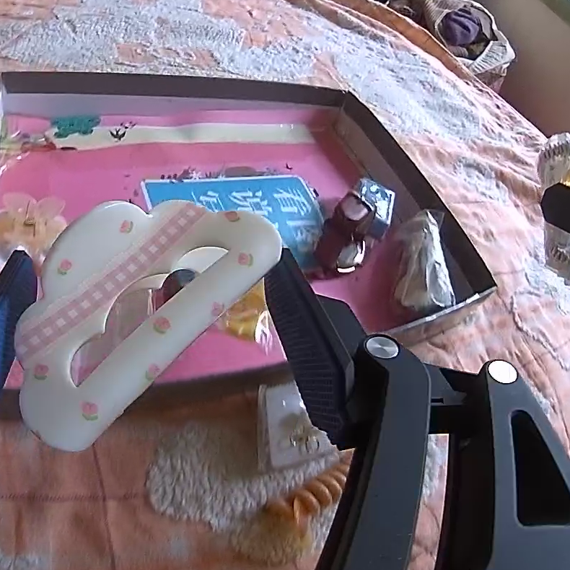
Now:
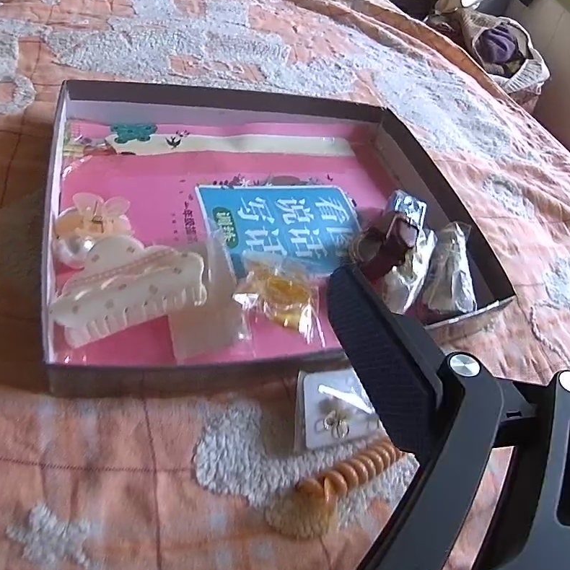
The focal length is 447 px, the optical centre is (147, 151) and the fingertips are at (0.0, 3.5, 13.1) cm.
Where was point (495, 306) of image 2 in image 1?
[475, 298]
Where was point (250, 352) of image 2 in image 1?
[203, 365]
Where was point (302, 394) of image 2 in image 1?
[264, 409]
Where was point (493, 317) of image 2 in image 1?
[472, 310]
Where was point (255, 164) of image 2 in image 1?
[207, 154]
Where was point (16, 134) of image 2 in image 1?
out of view
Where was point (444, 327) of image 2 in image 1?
[421, 326]
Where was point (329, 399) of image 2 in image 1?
[295, 414]
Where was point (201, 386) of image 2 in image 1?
[150, 404]
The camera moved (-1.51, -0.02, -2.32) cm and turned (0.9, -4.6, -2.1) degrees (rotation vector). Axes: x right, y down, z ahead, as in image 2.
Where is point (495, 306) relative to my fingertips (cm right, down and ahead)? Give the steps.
Match in image 1: (475, 298)
Lens distortion: too large to triangulate
Depth ≈ 20.5 cm
Right of the camera ≈ 22.0 cm
Down from the camera ≈ 9.8 cm
Offset = (right, down, depth) - fingertips = (22.0, 9.8, 20.5) - (0.0, 3.5, 13.1) = (22.0, 6.3, 7.4) cm
If I closed now, would that point be between the fingertips? no
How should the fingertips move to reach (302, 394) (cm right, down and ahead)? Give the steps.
Match in image 1: (264, 409)
Lens distortion: noticeable, but triangulation still works here
Corrected for the turn = (264, 409) rotated by (-0.9, 4.6, 2.1) degrees = (294, 430)
Disparity in y = 430 - 394 = 36 px
Pixels from centre = 430 - 151 = 279 px
Depth = (focal length × move down - pixels from centre × move ahead) / disparity = (447 × (-0.02) - 279 × (-2.32)) / 36 = (-8.94 - (-647.28)) / 36 = 638.34 / 36 = 17.7 cm
Right of the camera ≈ 7.2 cm
Down from the camera ≈ 11.3 cm
Offset = (right, down, depth) - fingertips = (7.2, 11.3, 17.7) - (0.0, 3.5, 13.1) = (7.2, 7.8, 4.6) cm
If I closed now, would that point be between the fingertips? no
